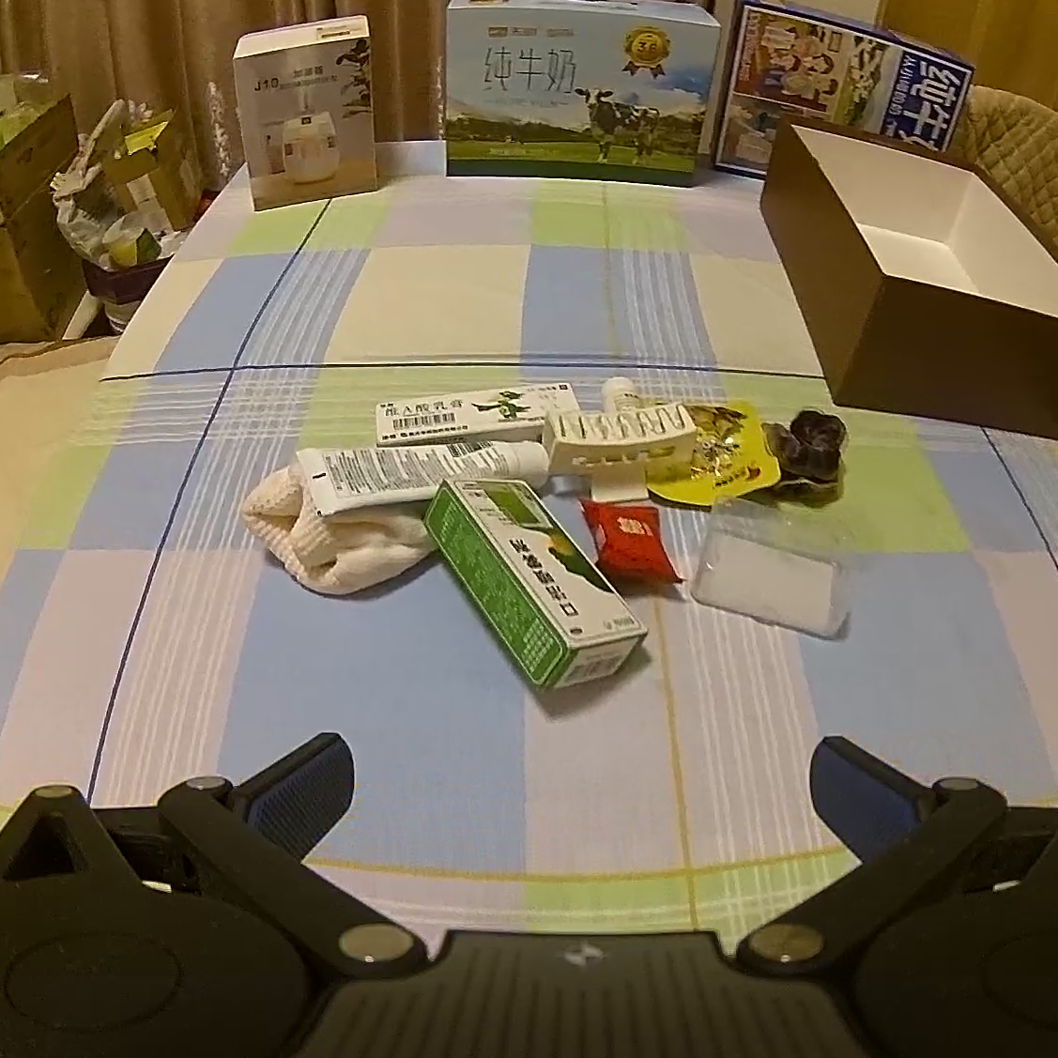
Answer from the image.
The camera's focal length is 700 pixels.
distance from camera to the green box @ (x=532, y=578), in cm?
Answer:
31.5 centimeters
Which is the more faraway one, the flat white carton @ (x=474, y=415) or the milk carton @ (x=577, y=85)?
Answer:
the milk carton
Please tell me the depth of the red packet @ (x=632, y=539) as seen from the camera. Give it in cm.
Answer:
36.5 centimeters
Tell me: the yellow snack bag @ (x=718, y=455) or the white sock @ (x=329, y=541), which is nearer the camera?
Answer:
the white sock
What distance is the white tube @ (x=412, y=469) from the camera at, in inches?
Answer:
14.2 inches
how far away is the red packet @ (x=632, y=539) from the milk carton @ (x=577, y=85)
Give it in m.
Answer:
0.527 meters
